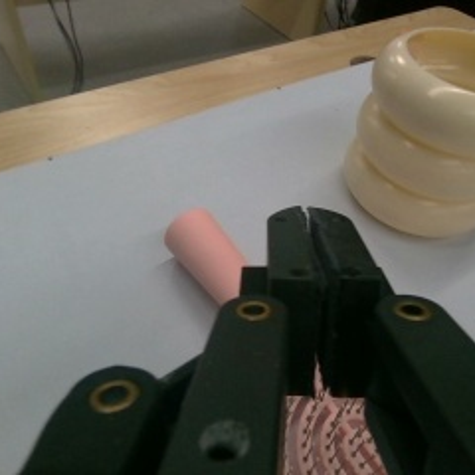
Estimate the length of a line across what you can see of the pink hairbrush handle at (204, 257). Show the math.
Real size ~ 2.7 cm
Endpoints: (189, 270), (229, 238)
Size in the image = sqrt((229 - 189)**2 + (270 - 238)**2) = 51 px
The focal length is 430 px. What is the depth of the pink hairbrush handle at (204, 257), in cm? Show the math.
Depth = focal length * real size / size in the image = 430 * 2.7 / 51 = 22.8 cm
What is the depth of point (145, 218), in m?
0.265
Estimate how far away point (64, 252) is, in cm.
24.2
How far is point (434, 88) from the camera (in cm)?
21.3
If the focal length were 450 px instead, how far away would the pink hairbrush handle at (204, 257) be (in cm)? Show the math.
Depth = focal length * real size / size in the image = 450 * 2.7 / 51 = 23.8 cm
